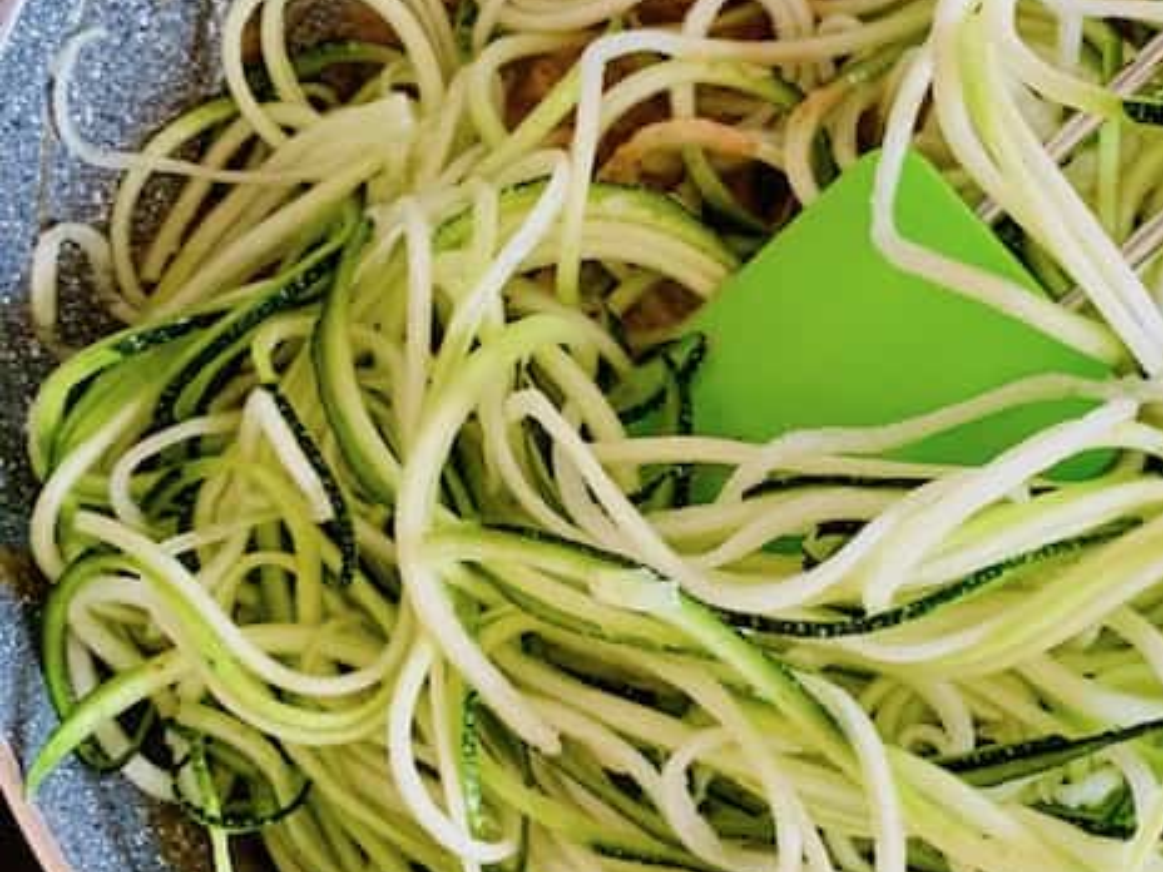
Q1. What depth does the camera see the green silicone spatula @ column 876, row 332 at (centimeters)?
A1. 52.3

